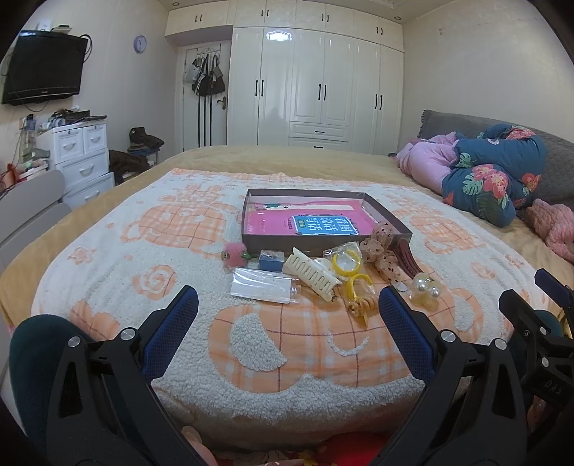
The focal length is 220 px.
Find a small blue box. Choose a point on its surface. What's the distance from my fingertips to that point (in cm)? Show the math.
Where the fingertips would meet: pixel (286, 285), depth ≈ 13.1 cm
Small blue box: pixel (270, 261), depth ≈ 27.0 cm
Ahead = object depth - fingertip depth = 27.0 - 13.1 = 13.9 cm
Right of the fingertips ≈ -2.0 cm
Down from the fingertips ≈ 0.6 cm
Distance = sqrt(ahead^2 + right^2 + down^2) = sqrt(13.9^2 + (-2.0)^2 + 0.6^2) = 14.1 cm
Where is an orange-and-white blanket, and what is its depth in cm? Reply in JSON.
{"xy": [251, 344], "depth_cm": 19.3}
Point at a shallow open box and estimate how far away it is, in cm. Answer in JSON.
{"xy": [391, 215], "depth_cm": 43.1}
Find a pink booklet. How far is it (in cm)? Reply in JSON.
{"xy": [273, 224], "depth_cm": 43.0}
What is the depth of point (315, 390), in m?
0.159
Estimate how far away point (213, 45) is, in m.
2.314
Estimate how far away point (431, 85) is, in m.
1.773
